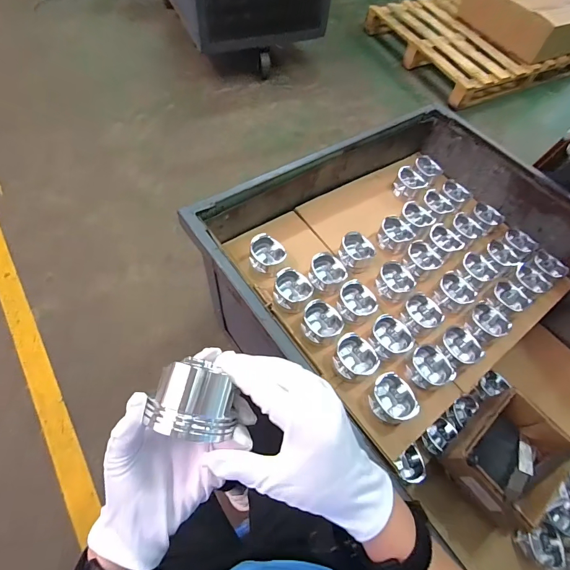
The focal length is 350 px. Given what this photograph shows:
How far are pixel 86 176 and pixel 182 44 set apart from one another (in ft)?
3.677

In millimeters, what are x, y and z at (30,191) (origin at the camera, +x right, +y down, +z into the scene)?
(-1086, -398, 1475)

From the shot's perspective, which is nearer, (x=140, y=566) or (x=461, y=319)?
(x=140, y=566)

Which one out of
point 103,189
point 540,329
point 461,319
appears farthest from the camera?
point 103,189

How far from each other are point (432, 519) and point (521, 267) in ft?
1.833

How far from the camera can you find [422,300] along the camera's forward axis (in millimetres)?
691

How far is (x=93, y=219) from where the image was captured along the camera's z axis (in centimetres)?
143.8

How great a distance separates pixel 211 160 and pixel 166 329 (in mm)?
809

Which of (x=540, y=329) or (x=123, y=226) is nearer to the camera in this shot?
(x=540, y=329)

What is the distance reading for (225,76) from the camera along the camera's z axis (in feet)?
6.505

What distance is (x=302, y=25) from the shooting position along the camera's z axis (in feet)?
6.036

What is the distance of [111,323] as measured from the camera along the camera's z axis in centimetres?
127.6

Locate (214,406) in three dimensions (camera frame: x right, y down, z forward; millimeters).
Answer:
(-56, 96, 274)

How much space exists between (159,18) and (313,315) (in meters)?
2.402

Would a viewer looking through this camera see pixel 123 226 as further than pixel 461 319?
Yes

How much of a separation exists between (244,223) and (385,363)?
407 mm

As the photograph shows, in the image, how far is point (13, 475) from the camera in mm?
1069

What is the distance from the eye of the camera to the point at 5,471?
3.476 feet

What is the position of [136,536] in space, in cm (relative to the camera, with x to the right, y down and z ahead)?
(-11.9, 20.2, 27.8)

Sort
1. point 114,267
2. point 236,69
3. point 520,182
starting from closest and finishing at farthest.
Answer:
point 520,182, point 114,267, point 236,69

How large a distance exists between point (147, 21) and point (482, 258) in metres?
2.437

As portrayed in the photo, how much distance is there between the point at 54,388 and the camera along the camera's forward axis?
3.658 feet

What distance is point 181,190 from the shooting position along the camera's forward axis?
153.6 centimetres
